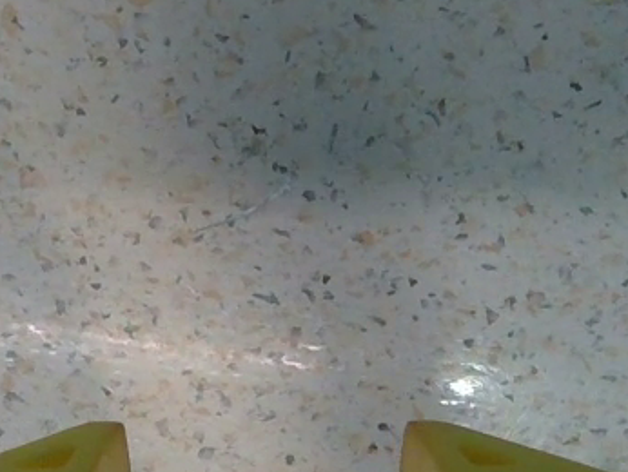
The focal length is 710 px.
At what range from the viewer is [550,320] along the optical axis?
14.8cm

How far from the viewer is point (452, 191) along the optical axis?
5.42 inches

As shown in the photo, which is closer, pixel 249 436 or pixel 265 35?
pixel 265 35

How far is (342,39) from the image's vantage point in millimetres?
127

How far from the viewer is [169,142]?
0.13m

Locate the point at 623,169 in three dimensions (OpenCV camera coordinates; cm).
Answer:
(5.8, -1.3, 13.8)

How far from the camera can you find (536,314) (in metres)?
0.15

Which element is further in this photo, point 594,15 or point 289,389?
point 289,389

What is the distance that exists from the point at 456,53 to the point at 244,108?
0.04 metres

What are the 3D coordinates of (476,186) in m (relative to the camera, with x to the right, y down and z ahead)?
(0.031, -0.010, 0.138)

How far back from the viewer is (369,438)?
155mm

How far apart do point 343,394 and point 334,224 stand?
37 mm

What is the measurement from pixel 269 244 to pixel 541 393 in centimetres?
6.5

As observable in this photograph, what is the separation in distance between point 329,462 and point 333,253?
0.05 meters

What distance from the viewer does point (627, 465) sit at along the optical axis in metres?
0.16

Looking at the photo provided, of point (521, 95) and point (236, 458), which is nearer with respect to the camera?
point (521, 95)

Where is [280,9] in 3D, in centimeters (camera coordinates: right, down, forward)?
(-0.6, -4.0, 12.5)

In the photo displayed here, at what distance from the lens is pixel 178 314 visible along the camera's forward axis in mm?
143

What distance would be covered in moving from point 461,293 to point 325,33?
5.8 centimetres

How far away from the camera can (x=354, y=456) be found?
15.6cm
